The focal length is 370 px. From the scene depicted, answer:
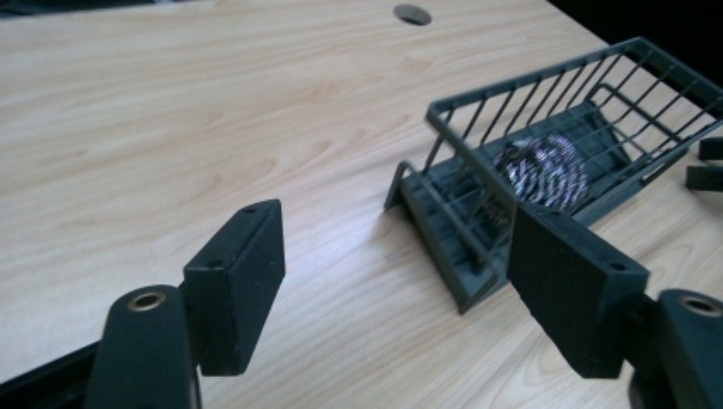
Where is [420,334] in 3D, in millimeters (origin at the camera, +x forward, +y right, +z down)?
(230, 38, 82)

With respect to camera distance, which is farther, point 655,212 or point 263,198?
point 655,212

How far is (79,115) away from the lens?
0.28 meters

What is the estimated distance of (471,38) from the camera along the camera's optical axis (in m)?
0.45

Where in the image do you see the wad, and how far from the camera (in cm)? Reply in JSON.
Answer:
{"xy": [541, 169], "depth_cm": 20.2}

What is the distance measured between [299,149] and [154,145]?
107 mm

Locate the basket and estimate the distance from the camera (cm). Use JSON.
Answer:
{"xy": [529, 77], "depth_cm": 23.5}

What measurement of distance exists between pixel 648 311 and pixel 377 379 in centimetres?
17.1

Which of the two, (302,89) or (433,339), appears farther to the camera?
(302,89)

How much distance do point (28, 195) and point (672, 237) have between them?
492 millimetres

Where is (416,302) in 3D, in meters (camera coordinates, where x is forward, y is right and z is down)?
(0.242, 0.037, 0.065)

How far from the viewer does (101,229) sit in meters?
0.23

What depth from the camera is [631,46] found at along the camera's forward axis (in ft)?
0.96

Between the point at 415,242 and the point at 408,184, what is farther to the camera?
the point at 415,242

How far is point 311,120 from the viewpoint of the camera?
319 millimetres

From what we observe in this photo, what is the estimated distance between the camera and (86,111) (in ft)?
0.92

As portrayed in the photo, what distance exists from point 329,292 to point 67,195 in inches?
7.19

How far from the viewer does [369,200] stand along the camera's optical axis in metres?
0.28

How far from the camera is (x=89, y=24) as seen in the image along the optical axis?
1.105 feet
